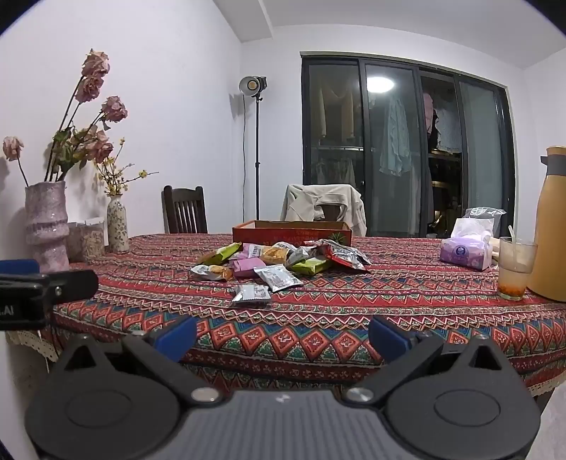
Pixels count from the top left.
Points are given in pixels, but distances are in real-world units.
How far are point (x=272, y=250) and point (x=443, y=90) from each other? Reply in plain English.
Best guess: 291.2 centimeters.
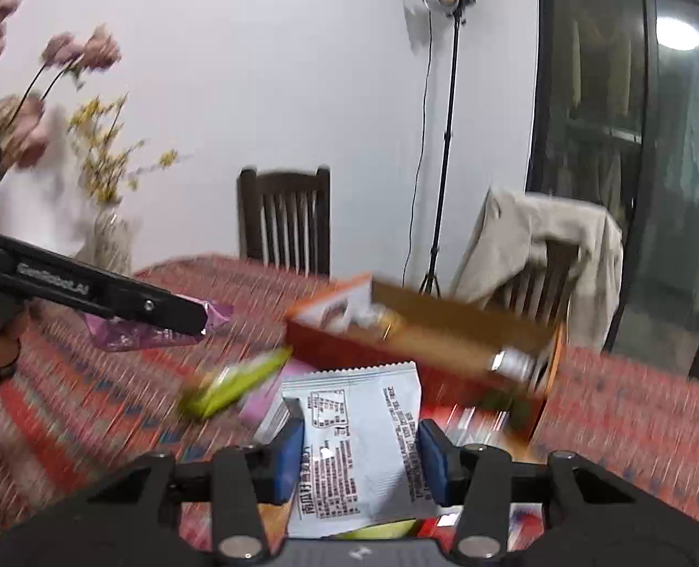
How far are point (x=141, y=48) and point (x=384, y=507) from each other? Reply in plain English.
Best guess: 97.6 centimeters.
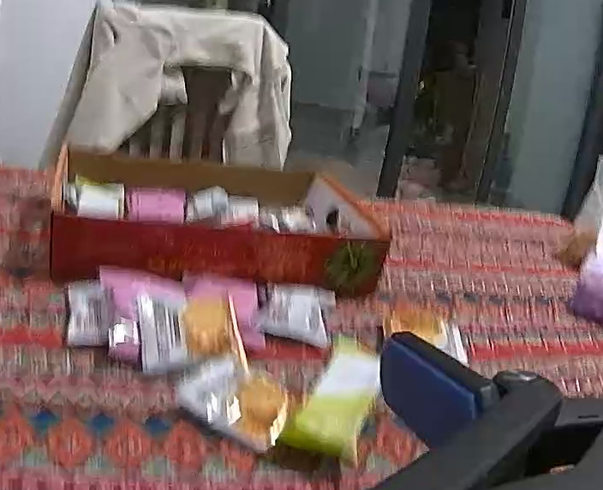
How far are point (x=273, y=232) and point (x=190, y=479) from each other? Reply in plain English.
Best guess: 28.0 centimeters.
